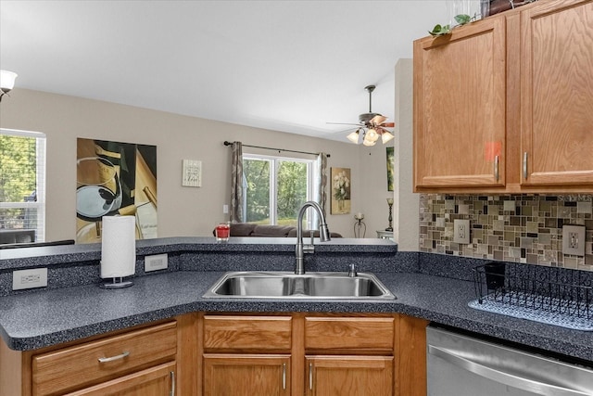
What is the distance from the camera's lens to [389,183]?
272 inches

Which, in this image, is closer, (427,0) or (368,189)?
(427,0)

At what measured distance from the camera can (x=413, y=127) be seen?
67.4 inches

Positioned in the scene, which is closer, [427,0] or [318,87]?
[427,0]

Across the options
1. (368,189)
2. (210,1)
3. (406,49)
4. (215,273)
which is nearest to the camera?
(215,273)

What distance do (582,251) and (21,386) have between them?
2.04 metres

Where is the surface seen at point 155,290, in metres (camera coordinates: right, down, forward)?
(-0.61, 0.40, 1.62)

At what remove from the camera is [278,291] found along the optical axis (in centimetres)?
192

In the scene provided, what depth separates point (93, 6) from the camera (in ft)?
8.32

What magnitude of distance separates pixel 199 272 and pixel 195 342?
23.9 inches

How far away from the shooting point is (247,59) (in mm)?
3465

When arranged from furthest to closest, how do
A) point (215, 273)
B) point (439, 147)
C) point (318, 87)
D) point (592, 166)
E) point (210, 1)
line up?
point (318, 87) → point (210, 1) → point (215, 273) → point (439, 147) → point (592, 166)

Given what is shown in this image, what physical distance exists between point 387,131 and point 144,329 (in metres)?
3.80

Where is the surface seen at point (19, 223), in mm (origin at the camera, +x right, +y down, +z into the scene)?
(-2856, 268, 3838)

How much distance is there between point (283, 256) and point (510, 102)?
50.6 inches

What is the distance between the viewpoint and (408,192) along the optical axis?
203cm

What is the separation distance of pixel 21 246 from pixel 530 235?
2962 millimetres

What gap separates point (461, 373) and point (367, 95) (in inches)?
147

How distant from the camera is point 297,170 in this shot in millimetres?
6586

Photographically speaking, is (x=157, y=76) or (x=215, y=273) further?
(x=157, y=76)

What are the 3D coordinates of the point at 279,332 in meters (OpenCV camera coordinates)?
(-0.07, 0.53, 1.46)

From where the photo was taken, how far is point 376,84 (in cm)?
416

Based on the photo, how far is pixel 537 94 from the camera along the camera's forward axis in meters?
1.39
